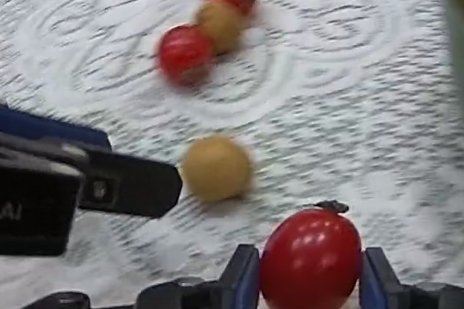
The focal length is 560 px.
How far should the jaws open to grab the cherry tomato at [185, 48]? Round it. Answer in a sentence.
Answer:
The span of the cherry tomato at [185, 48] from edge to edge is 1 inch.
So which is further, the cherry tomato at [185, 48] or the red tomato at [313, 253]? Answer in a sentence.
Answer:
Comparing the cherry tomato at [185, 48] with the red tomato at [313, 253], the object at greater depth is the cherry tomato.
